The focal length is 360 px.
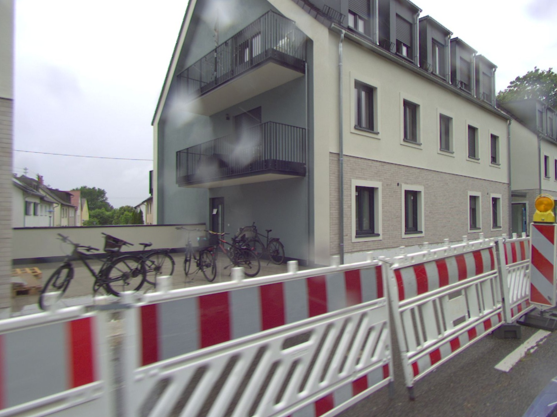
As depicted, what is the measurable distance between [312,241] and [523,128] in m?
19.1

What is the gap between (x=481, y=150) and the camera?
1524cm

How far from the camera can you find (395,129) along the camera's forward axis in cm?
1099

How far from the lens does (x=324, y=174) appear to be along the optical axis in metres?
9.20

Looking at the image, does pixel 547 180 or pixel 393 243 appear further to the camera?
pixel 547 180

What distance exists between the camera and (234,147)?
1330 centimetres

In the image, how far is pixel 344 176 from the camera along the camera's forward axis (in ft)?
30.6

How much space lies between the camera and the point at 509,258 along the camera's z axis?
4.61m

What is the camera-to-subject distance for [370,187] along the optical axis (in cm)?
1034

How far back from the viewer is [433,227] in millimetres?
12406

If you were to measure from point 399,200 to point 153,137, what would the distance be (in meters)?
12.8

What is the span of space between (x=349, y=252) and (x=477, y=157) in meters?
9.05

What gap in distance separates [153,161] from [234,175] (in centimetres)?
906

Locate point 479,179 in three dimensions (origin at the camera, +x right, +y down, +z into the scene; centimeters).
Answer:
(848, -119, 1506)

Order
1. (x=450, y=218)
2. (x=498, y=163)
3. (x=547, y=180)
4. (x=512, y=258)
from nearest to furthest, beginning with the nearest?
(x=512, y=258), (x=450, y=218), (x=498, y=163), (x=547, y=180)

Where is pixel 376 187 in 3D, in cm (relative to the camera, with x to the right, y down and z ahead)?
(288, -59, 1045)

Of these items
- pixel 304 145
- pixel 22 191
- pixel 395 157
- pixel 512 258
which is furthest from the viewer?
pixel 22 191

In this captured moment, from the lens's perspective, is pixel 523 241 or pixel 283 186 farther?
pixel 283 186

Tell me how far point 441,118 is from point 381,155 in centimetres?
458

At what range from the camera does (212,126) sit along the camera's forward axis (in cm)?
1432

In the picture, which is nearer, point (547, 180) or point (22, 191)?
point (547, 180)

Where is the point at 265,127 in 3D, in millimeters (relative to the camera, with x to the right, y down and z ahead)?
(-419, -2559, 11697)

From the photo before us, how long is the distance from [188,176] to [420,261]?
334 inches
